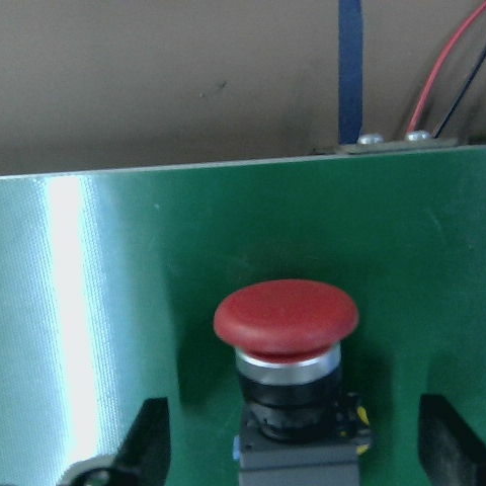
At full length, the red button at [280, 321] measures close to 4.0 cm.
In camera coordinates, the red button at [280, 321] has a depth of 12.5 cm.
